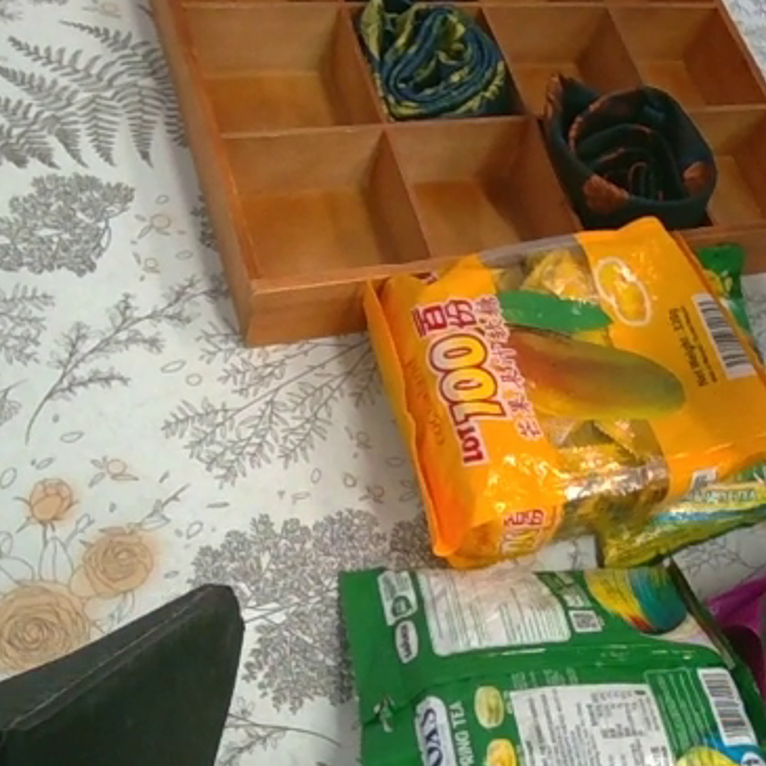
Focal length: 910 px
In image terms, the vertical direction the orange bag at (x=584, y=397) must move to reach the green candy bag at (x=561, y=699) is down.
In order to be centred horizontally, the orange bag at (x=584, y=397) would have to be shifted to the left.
